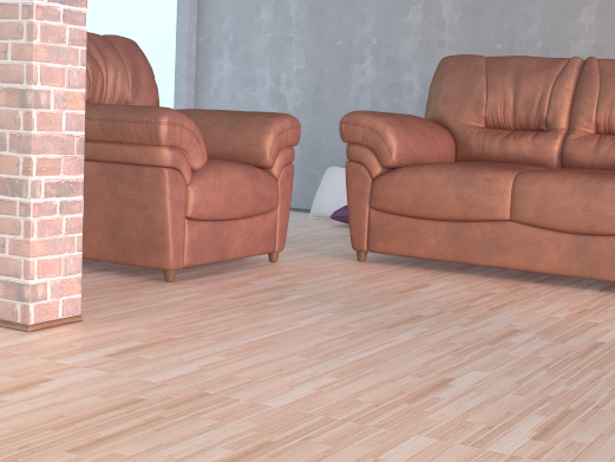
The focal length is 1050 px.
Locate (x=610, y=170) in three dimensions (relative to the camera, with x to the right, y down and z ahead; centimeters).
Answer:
(130, -26, 441)

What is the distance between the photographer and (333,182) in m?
6.27

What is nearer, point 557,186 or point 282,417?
point 282,417

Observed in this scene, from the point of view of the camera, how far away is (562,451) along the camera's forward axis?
2.03 metres

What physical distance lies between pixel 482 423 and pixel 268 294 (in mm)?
1544

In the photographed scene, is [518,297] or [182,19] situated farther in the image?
[182,19]

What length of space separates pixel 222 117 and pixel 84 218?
0.82 meters

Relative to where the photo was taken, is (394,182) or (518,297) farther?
(394,182)

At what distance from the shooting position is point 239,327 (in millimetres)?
3083

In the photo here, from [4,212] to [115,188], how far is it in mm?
903

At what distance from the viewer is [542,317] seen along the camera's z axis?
3.45 meters

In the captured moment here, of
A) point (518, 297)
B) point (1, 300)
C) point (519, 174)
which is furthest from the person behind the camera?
point (519, 174)

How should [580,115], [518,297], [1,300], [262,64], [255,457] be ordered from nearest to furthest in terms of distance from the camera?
[255,457], [1,300], [518,297], [580,115], [262,64]

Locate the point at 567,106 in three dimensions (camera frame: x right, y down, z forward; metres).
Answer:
(1.19, -0.57, 4.74)

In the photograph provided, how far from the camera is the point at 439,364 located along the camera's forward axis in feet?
8.94

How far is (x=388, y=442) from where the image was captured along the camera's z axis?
206 centimetres

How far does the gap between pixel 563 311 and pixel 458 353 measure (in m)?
0.86

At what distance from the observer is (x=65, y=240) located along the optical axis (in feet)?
9.83

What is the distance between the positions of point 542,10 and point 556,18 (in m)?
0.10

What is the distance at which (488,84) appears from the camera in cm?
494

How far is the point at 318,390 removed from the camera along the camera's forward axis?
7.95 feet

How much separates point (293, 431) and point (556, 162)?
9.57 feet

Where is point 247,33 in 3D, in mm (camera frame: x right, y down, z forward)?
(-385, -1274, 6833)
